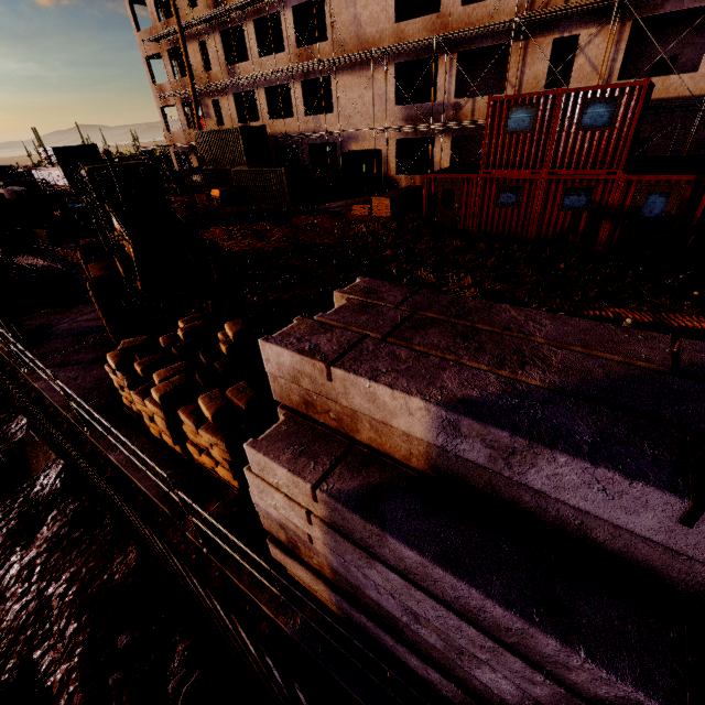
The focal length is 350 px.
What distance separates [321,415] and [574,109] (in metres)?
14.7

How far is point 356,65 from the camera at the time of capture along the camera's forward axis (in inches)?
912

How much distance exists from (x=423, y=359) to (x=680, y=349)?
199cm

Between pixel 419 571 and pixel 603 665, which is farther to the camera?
pixel 419 571

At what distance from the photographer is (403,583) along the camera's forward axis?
2596mm

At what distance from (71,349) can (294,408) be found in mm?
9491

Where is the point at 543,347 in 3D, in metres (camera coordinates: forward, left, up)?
(2.93, -1.59, 0.04)

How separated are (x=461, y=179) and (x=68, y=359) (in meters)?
15.6

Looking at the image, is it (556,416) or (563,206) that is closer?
(556,416)

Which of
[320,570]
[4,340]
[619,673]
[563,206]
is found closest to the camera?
[619,673]

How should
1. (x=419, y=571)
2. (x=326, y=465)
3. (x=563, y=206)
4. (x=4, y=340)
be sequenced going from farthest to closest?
(x=563, y=206) → (x=4, y=340) → (x=326, y=465) → (x=419, y=571)

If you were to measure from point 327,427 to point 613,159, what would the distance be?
48.0ft

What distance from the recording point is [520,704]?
2.43 meters

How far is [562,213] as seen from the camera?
537 inches

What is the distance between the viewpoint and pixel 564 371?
2641 millimetres

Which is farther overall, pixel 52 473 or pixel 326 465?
pixel 52 473

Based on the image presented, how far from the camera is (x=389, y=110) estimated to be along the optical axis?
23.3m

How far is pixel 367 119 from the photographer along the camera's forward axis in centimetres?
2442

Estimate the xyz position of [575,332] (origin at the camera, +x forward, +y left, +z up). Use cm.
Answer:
(309, -196, 18)

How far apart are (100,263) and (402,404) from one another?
9612 mm

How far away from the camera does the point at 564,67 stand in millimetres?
23203

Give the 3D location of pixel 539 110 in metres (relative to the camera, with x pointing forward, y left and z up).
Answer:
(12.66, -6.70, 8.68)

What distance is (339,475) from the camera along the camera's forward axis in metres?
2.92
